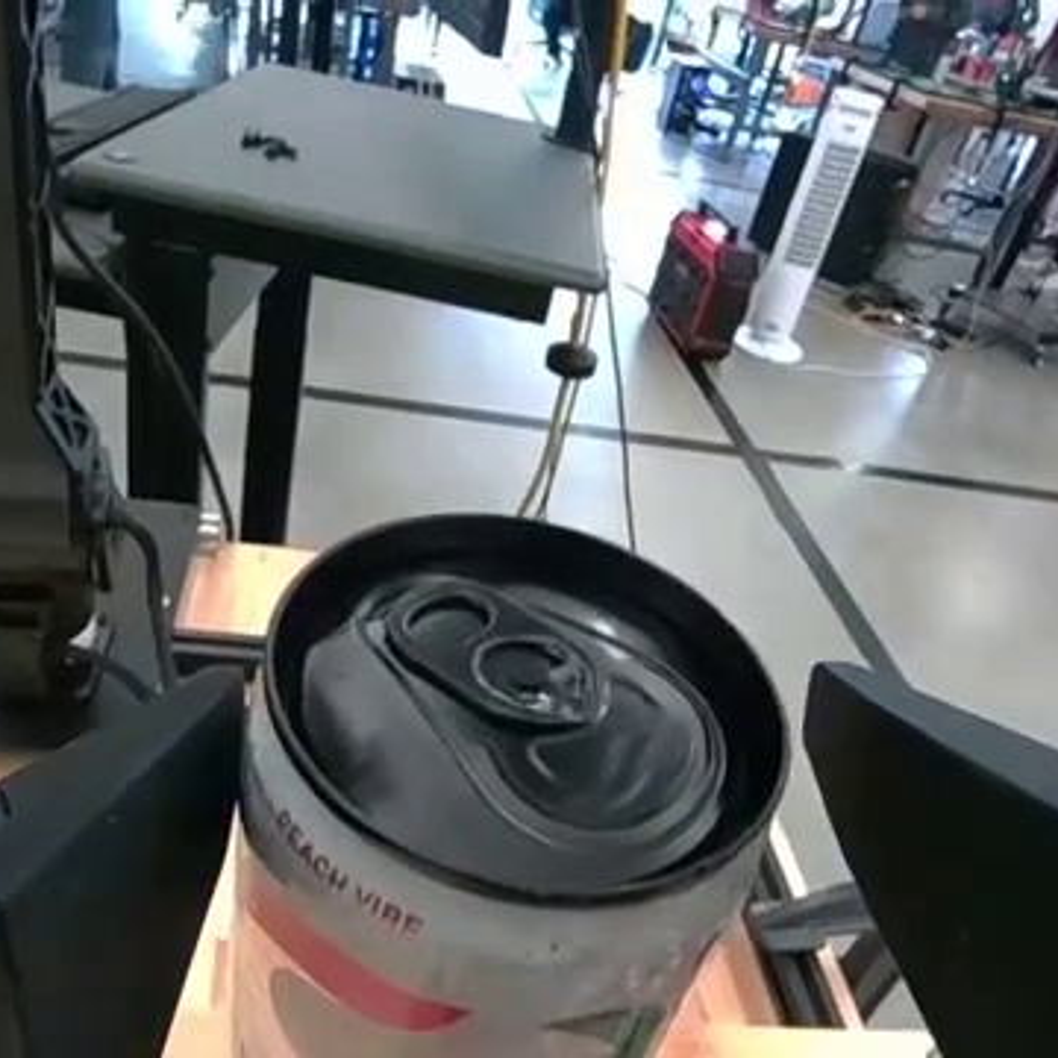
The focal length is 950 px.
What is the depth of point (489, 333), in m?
3.192
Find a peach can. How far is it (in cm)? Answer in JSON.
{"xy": [501, 794], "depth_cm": 8.9}
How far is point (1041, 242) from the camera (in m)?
4.443
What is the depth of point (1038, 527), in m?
2.759
